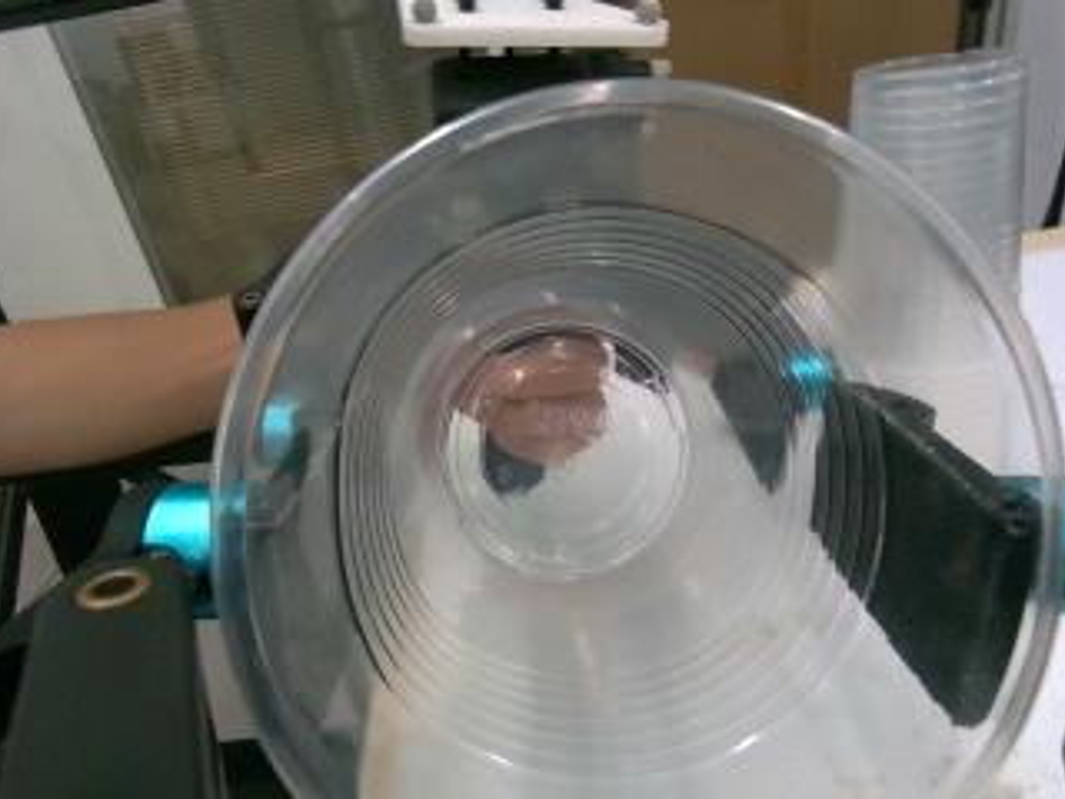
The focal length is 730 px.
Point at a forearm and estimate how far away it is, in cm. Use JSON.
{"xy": [61, 391], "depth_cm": 38.1}
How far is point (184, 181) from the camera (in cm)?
204.8
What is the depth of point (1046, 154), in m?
1.321
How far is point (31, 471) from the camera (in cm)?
40.3
